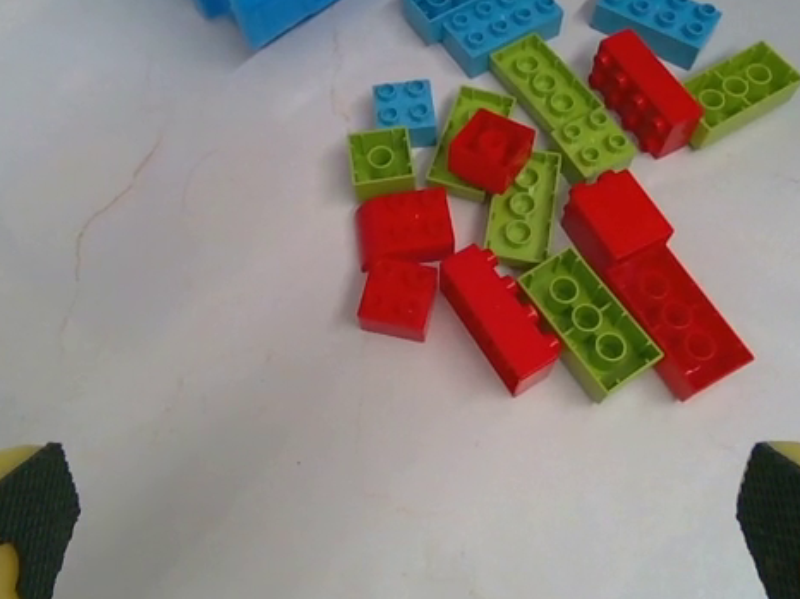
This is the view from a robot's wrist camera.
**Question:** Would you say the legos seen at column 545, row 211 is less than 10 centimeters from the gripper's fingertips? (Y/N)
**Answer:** N

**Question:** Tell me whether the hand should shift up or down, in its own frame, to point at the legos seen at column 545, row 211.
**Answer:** down

